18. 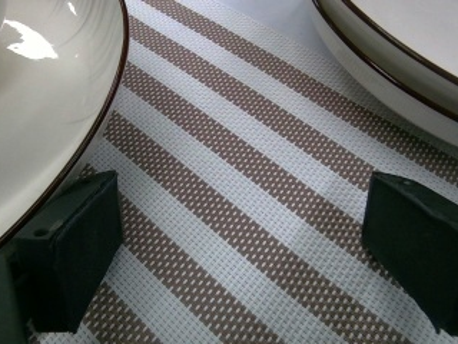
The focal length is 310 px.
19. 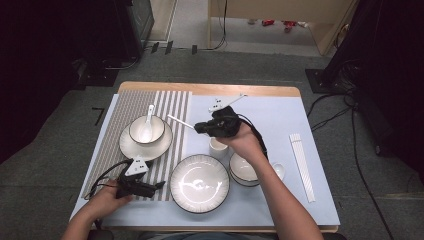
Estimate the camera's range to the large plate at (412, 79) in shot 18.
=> 9.0 centimeters
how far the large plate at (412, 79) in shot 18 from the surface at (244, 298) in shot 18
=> 8.0 centimeters
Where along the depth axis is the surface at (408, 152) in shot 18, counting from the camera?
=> 11.9 centimeters
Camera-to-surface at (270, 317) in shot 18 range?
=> 9.0 centimeters
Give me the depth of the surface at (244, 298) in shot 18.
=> 9.2 centimeters
